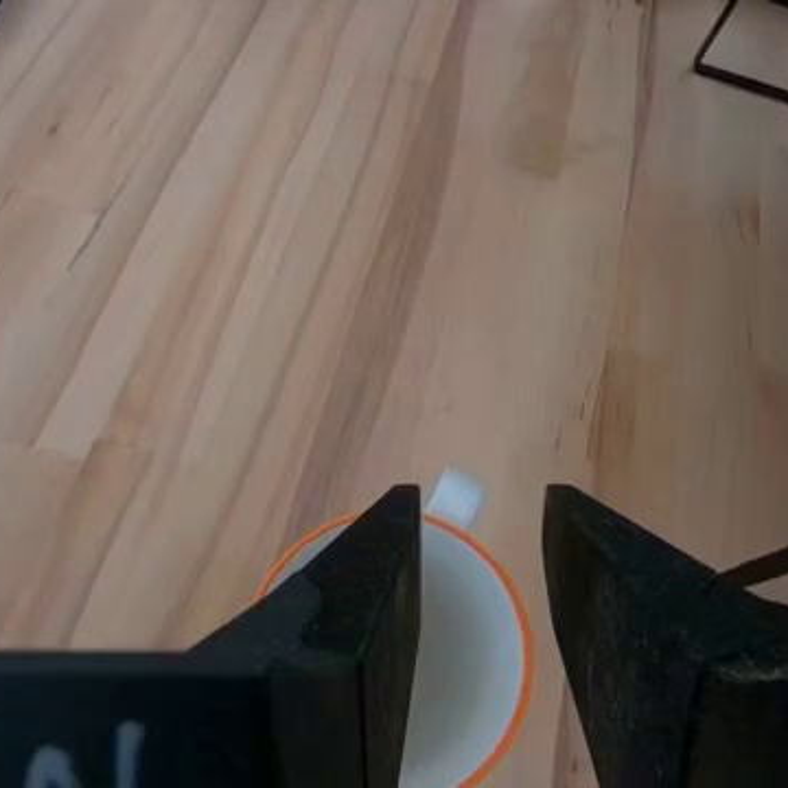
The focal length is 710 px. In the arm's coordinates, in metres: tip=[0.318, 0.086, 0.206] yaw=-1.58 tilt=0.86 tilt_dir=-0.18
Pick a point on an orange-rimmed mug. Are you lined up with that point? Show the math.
Orange-rimmed mug: at (471, 690)
Going straight down, the gripper lands at: (360, 692)
Offset right in the image ≈ 0.025 m
Offset up in the image ≈ -0.010 m
Image right, in the arm's axes = (cos(yaw), sin(yaw)) = (cos(-1.58), sin(-1.58)) = (-0.009, -1.000)
Image up, in the arm's axes = (-sin(yaw), cos(yaw)) = (1.000, -0.009)
Move = offset right × image right + offset up × image up = 0.025 × (-0.009, -1.000) + (-0.010) × (1.000, -0.009) = (-0.010, -0.025) m
Goal = tip + move = (0.318, 0.086) + (-0.010, -0.025) = (0.308, 0.061) m
Distance to move = √((-0.010)² + (-0.025)²) = 0.027 m
Lined up (within 0.02 m)? 0.027 ≥ 0.02, so no
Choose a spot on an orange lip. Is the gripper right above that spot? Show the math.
Orange lip: at (436, 524)
Going straight down, the gripper lands at: (360, 692)
Offset right in the image ≈ 0.013 m
Offset up in the image ≈ 0.039 m
Image right, in the arm's axes = (cos(yaw), sin(yaw)) = (cos(-1.58), sin(-1.58)) = (-0.009, -1.000)
Image up, in the arm's axes = (-sin(yaw), cos(yaw)) = (1.000, -0.009)
Move = offset right × image right + offset up × image up = 0.013 × (-0.009, -1.000) + 0.039 × (1.000, -0.009) = (0.039, -0.013) m
Goal = tip + move = (0.318, 0.086) + (0.039, -0.013) = (0.357, 0.073) m
Distance to move = √(0.039² + (-0.013)²) = 0.041 m
Lined up (within 0.02 m)? 0.041 ≥ 0.02, so no
